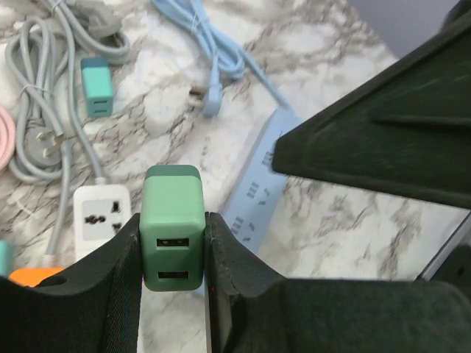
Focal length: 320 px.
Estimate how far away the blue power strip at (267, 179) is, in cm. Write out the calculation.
Physical size ≈ 4.8 cm
Opposite edges: (243, 167), (284, 188)
Size in the image = sqrt((284 - 243)^2 + (188 - 167)^2) = 46 px
Depth = focal length * physical size / size in the image = 320 * 4.8 / 46 = 33.4 cm
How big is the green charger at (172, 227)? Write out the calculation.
Physical size ≈ 5.6 cm
Opposite edges: (172, 165), (172, 290)
Size in the image = 290 - 165 = 125 px
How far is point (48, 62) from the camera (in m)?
0.31
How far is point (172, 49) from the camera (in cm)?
39.3
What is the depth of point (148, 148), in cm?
34.0
